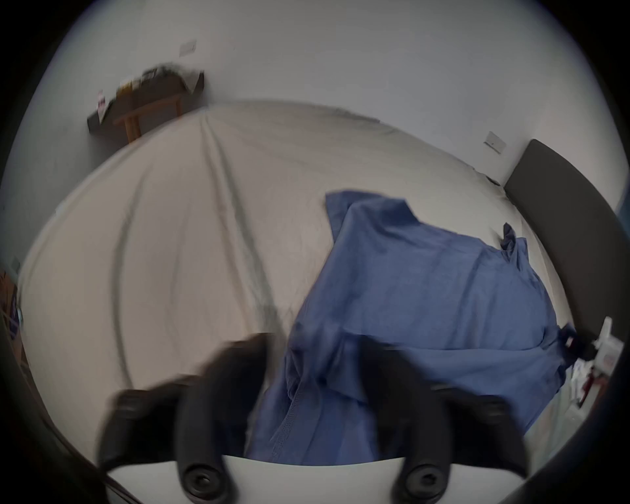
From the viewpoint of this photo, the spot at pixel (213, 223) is 215 millimetres away.
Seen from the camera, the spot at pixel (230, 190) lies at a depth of 260 millimetres.
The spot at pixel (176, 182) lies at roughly 258 millimetres from the camera.
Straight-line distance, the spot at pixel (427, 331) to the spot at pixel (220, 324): 200 millimetres.
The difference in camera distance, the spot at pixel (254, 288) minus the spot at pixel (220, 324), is 28 millimetres.
